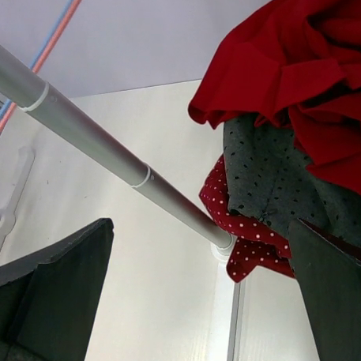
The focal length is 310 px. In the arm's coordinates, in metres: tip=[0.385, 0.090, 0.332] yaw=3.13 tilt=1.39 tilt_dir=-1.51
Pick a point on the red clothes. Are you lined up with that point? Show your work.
Red clothes: pixel (327, 64)
Going straight down, the gripper lands at: (288, 307)
Error right in the picture: about 0.093 m
Error up in the picture: about 0.200 m
Picture right, in the arm's axes = (cos(yaw), sin(yaw)) = (cos(3.13), sin(3.13)) = (-1.000, 0.012)
Picture up, in the arm's axes = (-sin(yaw), cos(yaw)) = (-0.012, -1.000)
Move = error right * picture right + error up * picture up = 0.093 * (-1.000, 0.012) + 0.200 * (-0.012, -1.000) = (-0.095, -0.199) m
Goal = tip + move = (0.385, 0.090) + (-0.095, -0.199) = (0.290, -0.109) m
Distance to move = sqrt((-0.095)^2 + (-0.199)^2) = 0.221 m
Lined up (within 0.02 m)? 0.221 >= 0.02, so no
